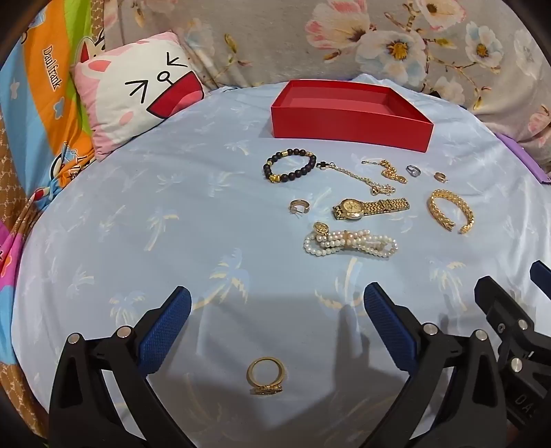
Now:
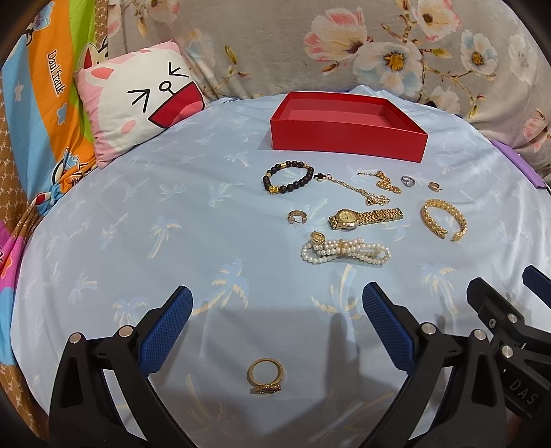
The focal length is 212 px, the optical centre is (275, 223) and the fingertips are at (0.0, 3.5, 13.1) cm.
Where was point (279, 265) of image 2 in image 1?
[281, 257]
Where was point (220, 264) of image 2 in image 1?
[220, 256]
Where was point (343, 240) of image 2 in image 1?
[348, 231]
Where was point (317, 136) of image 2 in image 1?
[319, 124]
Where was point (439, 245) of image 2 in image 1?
[447, 238]
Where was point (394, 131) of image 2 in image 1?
[398, 119]
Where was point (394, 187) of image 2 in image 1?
[399, 176]
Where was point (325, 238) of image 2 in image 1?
[329, 229]
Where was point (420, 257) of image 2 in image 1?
[428, 251]
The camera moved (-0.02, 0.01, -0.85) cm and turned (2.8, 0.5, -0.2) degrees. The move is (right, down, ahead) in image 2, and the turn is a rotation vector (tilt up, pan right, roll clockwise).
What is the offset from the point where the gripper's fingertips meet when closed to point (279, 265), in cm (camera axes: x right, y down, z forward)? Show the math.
Match in image 1: (281, 257)
Lens distortion: small
With the camera's turn undone = (281, 257) rotated by (-2.8, -0.5, 0.2) degrees = (279, 268)
Disparity in y = 268 - 265 = 3 px, too small to triangulate
Estimated depth ~ 16.2 cm
Right of the camera = (x - centre x) * depth / focal length = (279 - 275) * 16.2 / 212 = 0.3 cm
Down from the camera = (y - centre y) * depth / focal length = (265 - 223) * 16.2 / 212 = 3.2 cm
From the fingertips = (right, down, depth) - fingertips = (0.3, 3.2, 16.2) - (0.0, 3.5, 13.1) = (0.3, -0.3, 3.1) cm
Would the fingertips close on that exact spot? no
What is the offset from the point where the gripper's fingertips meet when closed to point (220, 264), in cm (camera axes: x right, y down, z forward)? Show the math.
Match in image 1: (220, 256)
Lens distortion: small
With the camera's turn undone = (220, 256) rotated by (-2.8, -0.5, 0.2) degrees = (217, 267)
Disparity in x = 217 - 220 = -3 px, too small to triangulate
Estimated depth ~ 16.6 cm
Right of the camera ~ -4.5 cm
Down from the camera ~ 3.3 cm
From the fingertips = (right, down, depth) - fingertips = (-4.5, 3.3, 16.6) - (0.0, 3.5, 13.1) = (-4.5, -0.2, 3.5) cm
Would the fingertips close on that exact spot? no
